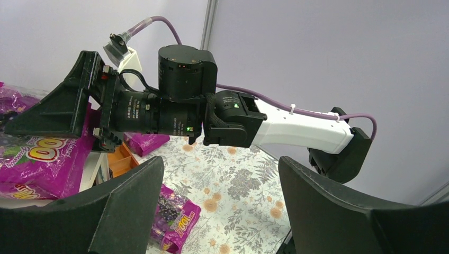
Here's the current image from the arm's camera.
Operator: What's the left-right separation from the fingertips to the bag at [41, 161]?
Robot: Estimate: 20.6 cm to the left.
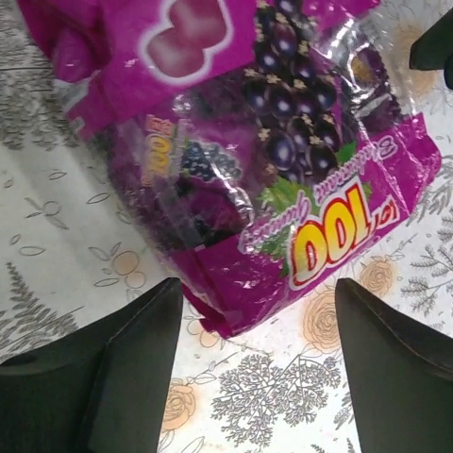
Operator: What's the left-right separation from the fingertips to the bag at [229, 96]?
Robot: Estimate: 1.1 cm to the left.
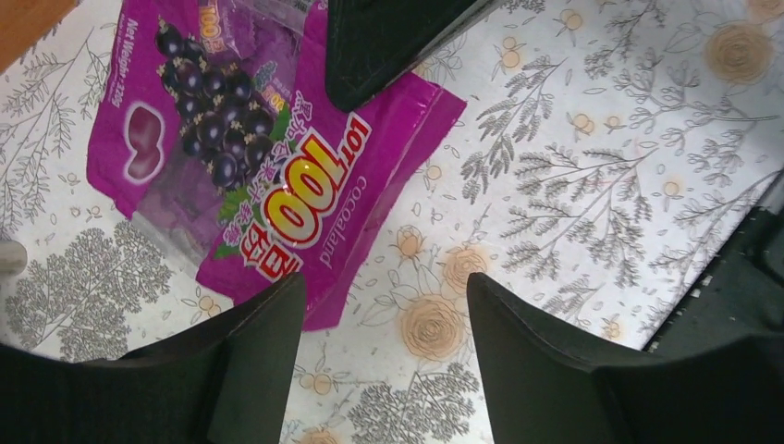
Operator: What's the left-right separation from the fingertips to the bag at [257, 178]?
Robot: Estimate: 5.5 cm to the left.
